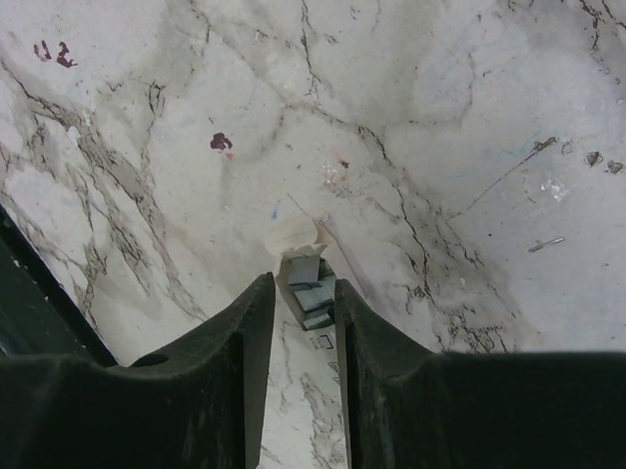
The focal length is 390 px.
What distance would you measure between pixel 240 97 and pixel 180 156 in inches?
1.57

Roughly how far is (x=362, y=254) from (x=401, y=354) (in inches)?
3.57

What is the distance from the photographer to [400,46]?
132 mm

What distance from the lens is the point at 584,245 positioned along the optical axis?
14.0cm

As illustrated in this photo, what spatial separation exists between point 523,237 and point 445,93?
0.061 metres

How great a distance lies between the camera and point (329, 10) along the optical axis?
0.134 metres

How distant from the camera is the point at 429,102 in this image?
136 millimetres

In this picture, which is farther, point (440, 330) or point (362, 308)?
point (440, 330)

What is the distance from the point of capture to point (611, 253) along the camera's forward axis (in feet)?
0.453

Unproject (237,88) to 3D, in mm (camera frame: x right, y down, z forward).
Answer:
(-30, -57, 154)

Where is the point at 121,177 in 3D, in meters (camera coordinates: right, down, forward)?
(-0.091, -0.027, 0.186)

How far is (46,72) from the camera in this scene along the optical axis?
6.90 inches

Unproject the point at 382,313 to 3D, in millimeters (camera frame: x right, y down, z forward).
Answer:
(31, 35, 174)

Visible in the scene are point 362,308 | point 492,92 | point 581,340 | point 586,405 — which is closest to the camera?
point 586,405

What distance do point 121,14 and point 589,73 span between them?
171mm

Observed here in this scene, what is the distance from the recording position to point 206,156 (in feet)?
0.554

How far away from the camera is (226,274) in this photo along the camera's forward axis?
19.0 cm

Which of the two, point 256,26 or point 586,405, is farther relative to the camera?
point 256,26

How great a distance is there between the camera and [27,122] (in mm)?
189

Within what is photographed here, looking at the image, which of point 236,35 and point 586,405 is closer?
point 586,405

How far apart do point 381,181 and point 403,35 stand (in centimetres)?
5.1

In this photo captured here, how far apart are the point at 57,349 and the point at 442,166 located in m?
0.259

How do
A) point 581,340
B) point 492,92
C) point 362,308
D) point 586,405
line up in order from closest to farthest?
point 586,405, point 362,308, point 492,92, point 581,340
